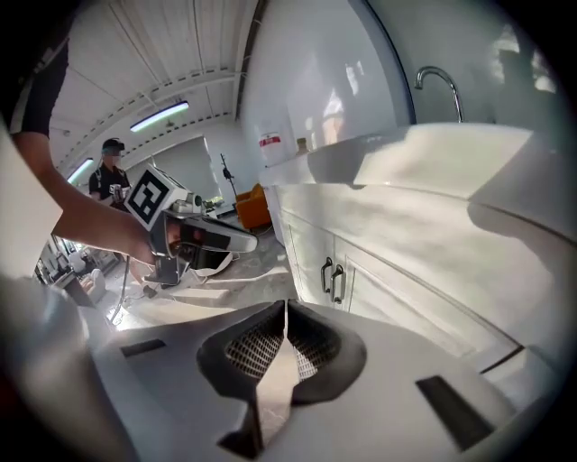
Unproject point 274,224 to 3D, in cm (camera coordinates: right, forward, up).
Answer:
(-16.2, 158.4, 9.5)

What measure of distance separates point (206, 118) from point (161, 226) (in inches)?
186.37

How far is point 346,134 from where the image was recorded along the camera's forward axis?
0.594 meters

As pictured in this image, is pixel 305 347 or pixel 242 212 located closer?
pixel 305 347

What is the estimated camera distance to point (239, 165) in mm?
3468

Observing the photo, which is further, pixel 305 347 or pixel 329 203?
pixel 329 203

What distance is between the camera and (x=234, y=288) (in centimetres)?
108.7

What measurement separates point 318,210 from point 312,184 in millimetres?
52

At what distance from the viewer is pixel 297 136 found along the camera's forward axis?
101.6cm

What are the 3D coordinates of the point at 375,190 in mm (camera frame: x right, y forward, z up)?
(96, 132, 46)

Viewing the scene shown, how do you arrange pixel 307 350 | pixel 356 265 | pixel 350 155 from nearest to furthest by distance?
pixel 307 350, pixel 350 155, pixel 356 265

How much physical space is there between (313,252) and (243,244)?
224 mm

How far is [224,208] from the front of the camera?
12.727 ft

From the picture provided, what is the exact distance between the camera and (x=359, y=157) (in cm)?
11.1

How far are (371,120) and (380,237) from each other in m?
0.622

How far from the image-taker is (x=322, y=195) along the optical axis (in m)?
0.232

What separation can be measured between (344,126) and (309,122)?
1.157 feet

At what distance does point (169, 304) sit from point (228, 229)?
1.516 metres

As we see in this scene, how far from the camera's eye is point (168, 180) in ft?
0.424

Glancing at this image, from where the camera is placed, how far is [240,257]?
1515 mm

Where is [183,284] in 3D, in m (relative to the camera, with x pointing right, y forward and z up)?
(-1.135, 1.209, -0.567)

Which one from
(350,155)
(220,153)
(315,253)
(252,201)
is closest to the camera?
(350,155)

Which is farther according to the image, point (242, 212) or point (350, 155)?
point (242, 212)
